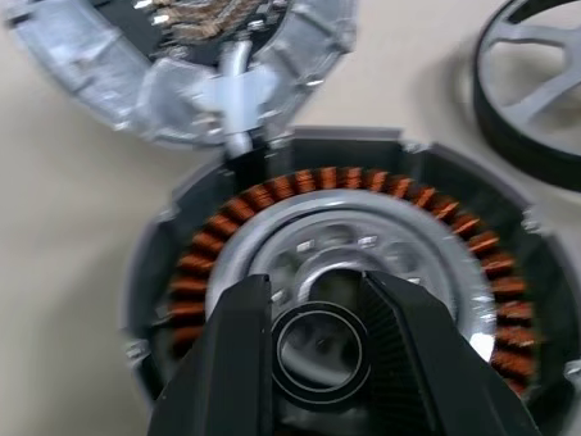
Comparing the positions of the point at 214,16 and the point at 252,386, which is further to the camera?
the point at 214,16

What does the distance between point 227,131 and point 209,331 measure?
6.0 cm

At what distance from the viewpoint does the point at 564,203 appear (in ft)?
0.490

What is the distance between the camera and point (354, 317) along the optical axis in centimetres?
9.7

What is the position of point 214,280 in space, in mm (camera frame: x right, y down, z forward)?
(-16, 13, 107)

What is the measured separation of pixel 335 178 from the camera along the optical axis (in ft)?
0.420

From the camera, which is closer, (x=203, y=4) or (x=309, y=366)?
(x=309, y=366)

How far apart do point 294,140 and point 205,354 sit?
0.073 meters

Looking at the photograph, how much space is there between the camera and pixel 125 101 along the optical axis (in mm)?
111

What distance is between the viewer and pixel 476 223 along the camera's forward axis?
118 mm

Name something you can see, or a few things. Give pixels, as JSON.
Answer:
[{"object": "small dark ring", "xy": [316, 352]}]

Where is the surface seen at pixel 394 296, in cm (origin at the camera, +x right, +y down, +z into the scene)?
(1.7, 1.3, 8.4)

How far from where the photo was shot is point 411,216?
118mm

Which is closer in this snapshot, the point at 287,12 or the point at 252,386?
the point at 252,386

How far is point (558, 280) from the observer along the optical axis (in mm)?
104

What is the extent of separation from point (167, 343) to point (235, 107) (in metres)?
0.058

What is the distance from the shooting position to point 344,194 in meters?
0.122
